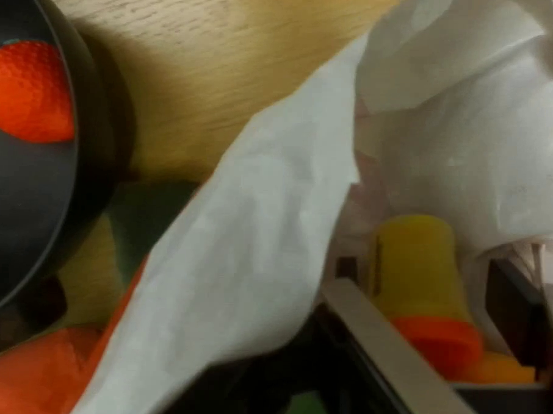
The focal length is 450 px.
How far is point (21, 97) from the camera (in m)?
0.20
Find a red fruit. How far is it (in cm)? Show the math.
Pixel: (25, 102)
Opposite edges: (20, 41), (28, 141)
Apparent span = √((28 − 20)² + (141 − 41)²) = 100 px
Actual span ≈ 4.5 cm
Distance from the camera = focal length × actual span / apparent span = 450 × 4.5 / 100 = 20.2 cm
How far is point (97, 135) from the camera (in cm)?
19.1
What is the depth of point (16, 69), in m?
0.20
